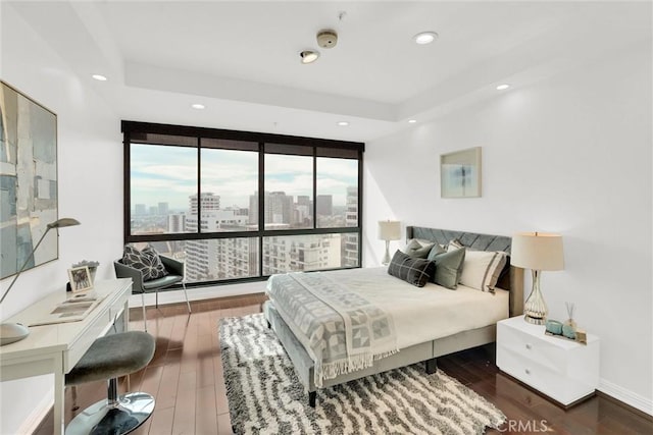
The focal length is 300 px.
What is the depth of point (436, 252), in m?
3.395
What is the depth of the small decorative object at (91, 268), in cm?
233.2
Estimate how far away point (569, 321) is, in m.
2.227
